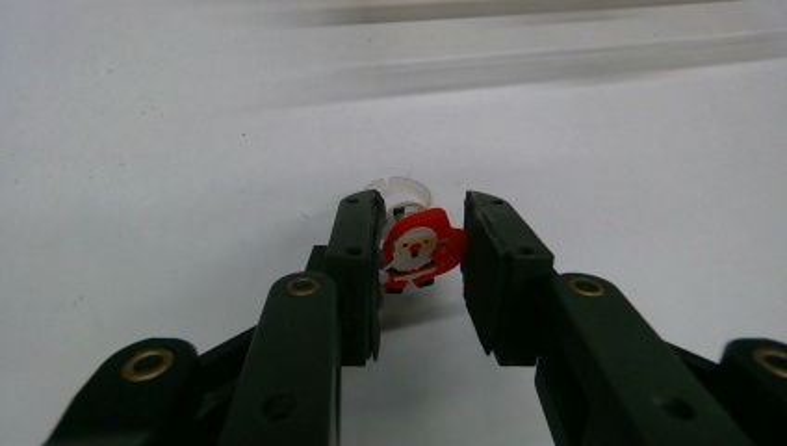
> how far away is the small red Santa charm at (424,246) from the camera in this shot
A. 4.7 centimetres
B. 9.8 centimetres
B
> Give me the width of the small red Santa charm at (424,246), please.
2.0 centimetres
